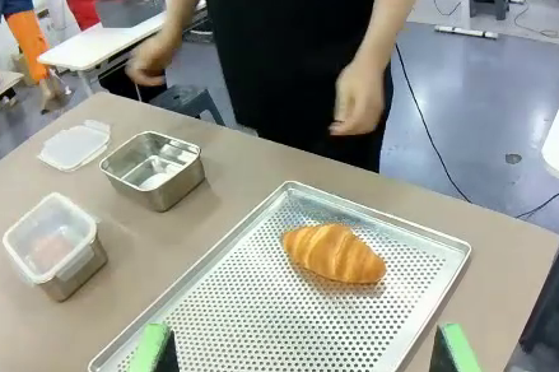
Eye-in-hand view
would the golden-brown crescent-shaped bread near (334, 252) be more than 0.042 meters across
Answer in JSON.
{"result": true}
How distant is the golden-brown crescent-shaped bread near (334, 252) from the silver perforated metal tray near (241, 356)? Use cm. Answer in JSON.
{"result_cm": 16.2}
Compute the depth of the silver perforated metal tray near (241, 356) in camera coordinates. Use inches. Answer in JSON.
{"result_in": 19.7}
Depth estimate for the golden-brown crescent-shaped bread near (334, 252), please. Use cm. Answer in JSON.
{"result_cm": 54.0}
